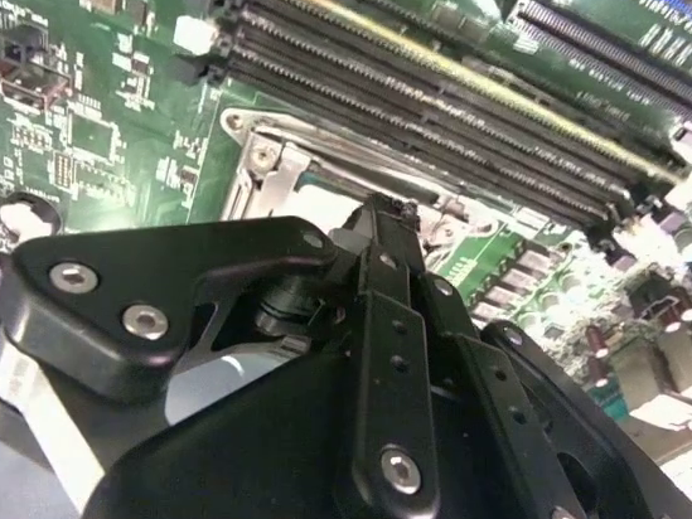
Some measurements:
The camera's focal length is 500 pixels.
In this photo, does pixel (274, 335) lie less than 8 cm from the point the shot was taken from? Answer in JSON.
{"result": false}
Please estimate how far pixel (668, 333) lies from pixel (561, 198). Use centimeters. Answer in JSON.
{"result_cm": 8.7}
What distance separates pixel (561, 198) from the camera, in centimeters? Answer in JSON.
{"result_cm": 16.9}
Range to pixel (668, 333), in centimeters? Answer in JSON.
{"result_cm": 20.4}
